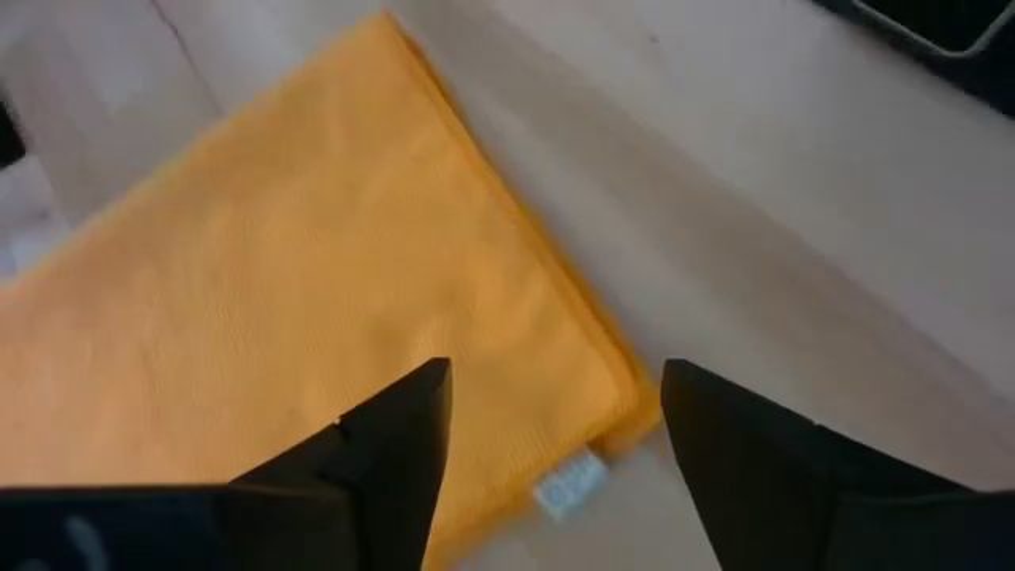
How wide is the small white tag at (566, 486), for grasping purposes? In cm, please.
1.2
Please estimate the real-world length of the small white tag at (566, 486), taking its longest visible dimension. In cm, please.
2.3
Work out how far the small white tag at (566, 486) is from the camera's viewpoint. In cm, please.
15.0
